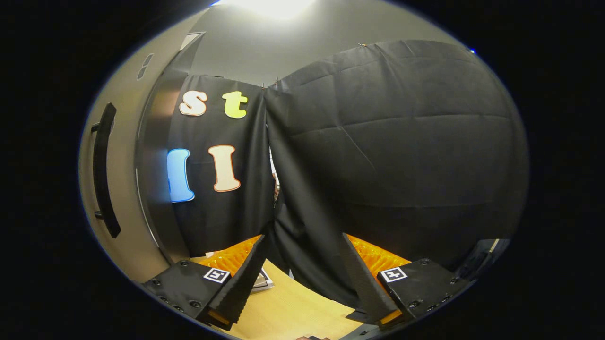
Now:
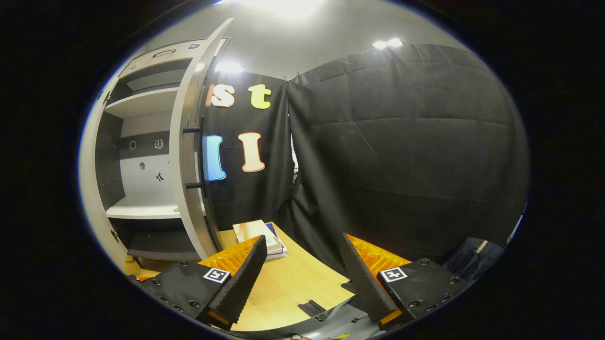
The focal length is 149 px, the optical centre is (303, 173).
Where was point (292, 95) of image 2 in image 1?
[271, 102]
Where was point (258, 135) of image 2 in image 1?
[231, 148]
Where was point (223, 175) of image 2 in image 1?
[191, 196]
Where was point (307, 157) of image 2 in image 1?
[289, 171]
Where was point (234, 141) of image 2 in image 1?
[204, 155]
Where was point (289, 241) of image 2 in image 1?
[275, 270]
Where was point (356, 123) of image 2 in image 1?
[345, 128]
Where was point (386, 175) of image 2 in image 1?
[386, 187]
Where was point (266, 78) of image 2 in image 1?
[242, 85]
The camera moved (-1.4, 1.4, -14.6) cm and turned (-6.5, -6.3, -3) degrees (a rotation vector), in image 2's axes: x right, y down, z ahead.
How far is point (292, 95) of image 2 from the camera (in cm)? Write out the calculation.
Match in image 1: (271, 102)
Lens distortion: too large to triangulate
Depth by eye ≈ 110.4 cm
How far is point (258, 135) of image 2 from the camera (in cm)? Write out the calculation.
Match in image 1: (231, 148)
Lens distortion: too large to triangulate
Depth by eye ≈ 102.1 cm
